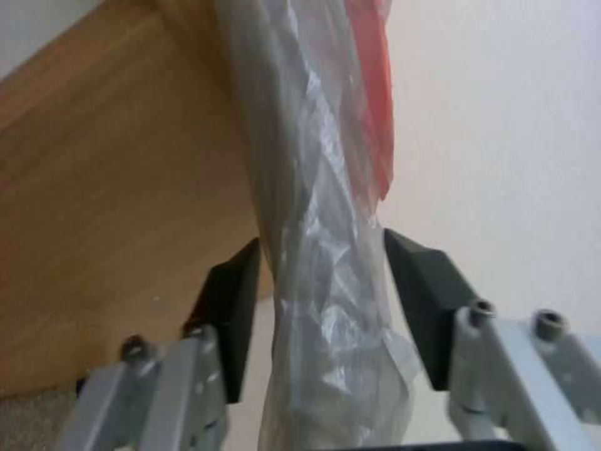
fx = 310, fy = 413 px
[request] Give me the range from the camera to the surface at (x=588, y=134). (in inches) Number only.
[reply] 12.6
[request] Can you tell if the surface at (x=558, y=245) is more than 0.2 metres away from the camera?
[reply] yes
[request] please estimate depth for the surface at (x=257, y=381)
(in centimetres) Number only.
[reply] 37.6
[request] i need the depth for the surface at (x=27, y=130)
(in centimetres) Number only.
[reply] 9.7
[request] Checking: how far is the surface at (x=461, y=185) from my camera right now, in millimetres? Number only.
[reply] 348
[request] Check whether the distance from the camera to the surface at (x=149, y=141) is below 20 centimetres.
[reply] yes
